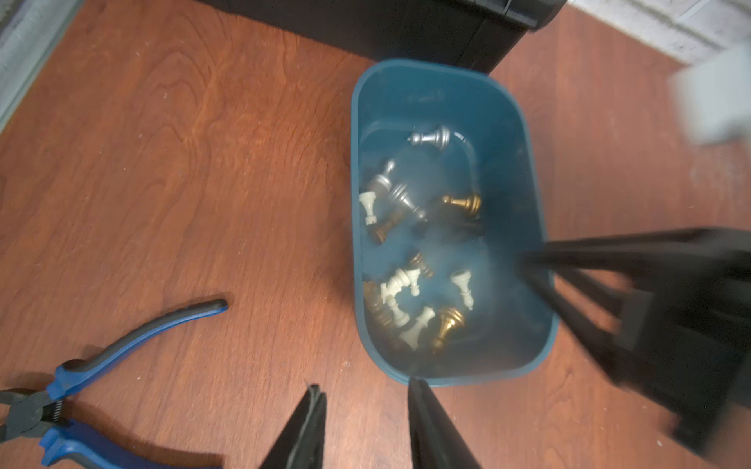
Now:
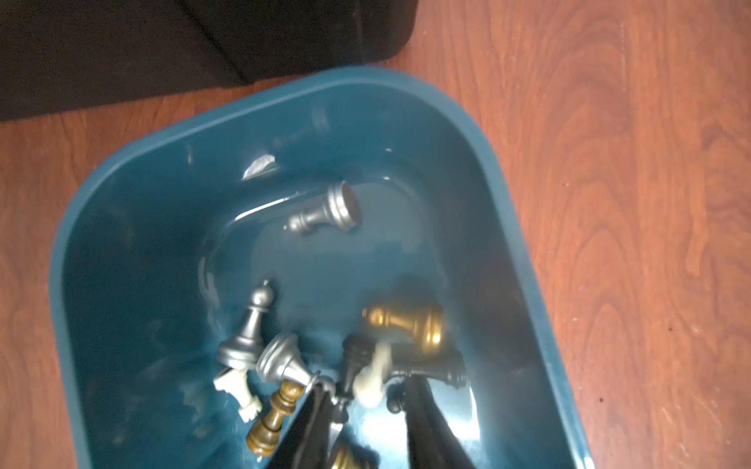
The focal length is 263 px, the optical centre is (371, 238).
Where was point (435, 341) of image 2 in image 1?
[477, 209]
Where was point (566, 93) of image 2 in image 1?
[532, 138]
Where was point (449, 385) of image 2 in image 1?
[470, 240]
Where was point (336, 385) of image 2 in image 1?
[421, 219]
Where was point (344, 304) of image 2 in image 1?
[427, 187]
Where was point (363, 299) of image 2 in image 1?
[437, 188]
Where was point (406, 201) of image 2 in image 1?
[465, 151]
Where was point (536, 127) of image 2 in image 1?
hidden
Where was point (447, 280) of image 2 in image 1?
[478, 190]
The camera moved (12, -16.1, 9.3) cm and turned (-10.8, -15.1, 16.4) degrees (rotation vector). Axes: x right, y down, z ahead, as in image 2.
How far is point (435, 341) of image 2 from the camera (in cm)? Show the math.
Same point in image 1: (477, 209)
Lens distortion: small
Without the rotation = (477, 209) rotated by (10.8, 15.1, -16.4) degrees = (554, 101)
Shift in y = 101 - 341 = -240 px
Pixels from centre = 101 - 238 = -137 px
Depth = (focal length · move down - pixels from centre · move ahead) / shift = (263 · (-16.1) - (-137) · 9.3) / (-240) = (-4234.3 - (-1274.1)) / (-240) = -2960.2 / (-240) = 12.3 cm
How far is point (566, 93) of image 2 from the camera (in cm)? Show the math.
Same point in image 1: (532, 138)
Lens distortion: small, but non-square pixels can throw off triangulation
Depth ≈ 14.9 cm
